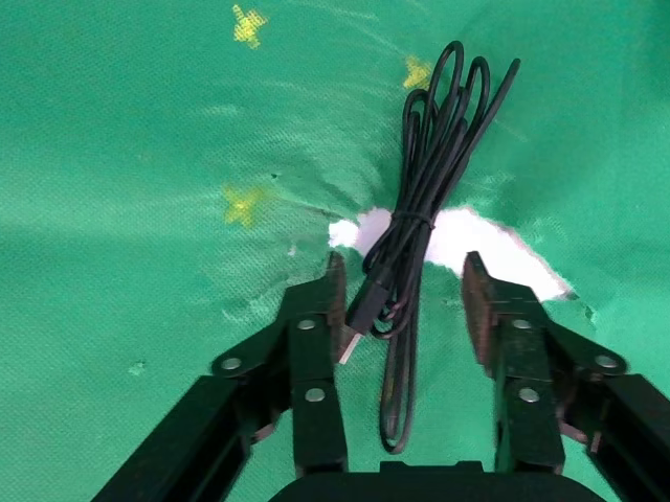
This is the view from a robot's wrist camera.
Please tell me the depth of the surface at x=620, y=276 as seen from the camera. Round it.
The surface at x=620, y=276 sits about 20cm away.
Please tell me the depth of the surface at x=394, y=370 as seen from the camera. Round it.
The surface at x=394, y=370 sits about 18cm away.
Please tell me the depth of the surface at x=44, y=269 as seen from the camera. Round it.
The surface at x=44, y=269 sits about 17cm away.
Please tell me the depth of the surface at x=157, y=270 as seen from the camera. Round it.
The surface at x=157, y=270 sits about 18cm away.
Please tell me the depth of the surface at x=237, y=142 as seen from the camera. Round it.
The surface at x=237, y=142 sits about 18cm away.
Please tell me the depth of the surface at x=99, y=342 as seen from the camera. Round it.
The surface at x=99, y=342 sits about 17cm away.
